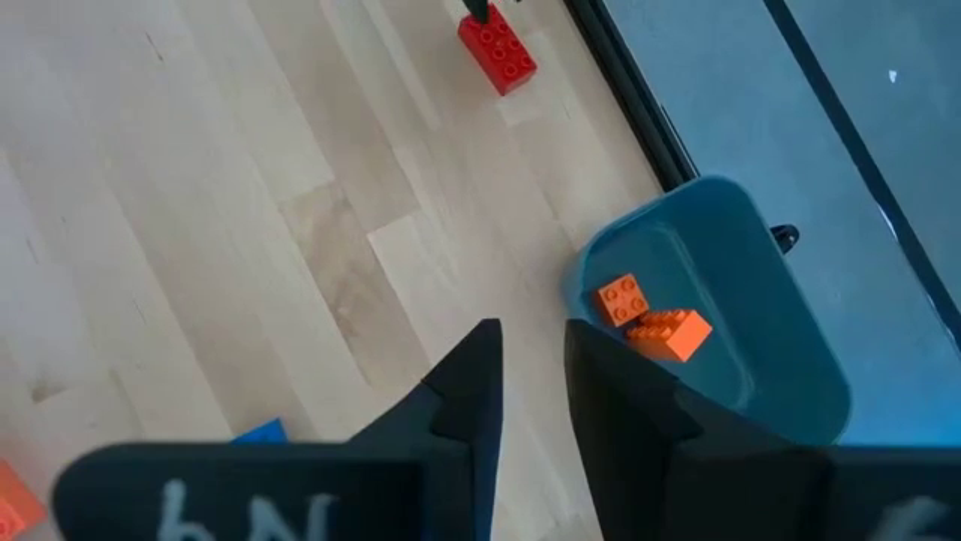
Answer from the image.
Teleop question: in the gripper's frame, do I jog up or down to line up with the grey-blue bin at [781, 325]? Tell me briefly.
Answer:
It's down in the gripper's frame.
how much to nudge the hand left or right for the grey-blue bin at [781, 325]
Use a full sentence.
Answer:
The lateral shift required before the jaws line up with the grey-blue bin at [781, 325] is 221 millimetres to the right.
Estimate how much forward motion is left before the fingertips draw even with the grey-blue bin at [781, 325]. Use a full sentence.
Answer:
Moving straight along its axis, the tool tip reaches the level of the grey-blue bin at [781, 325] after 234 millimetres.
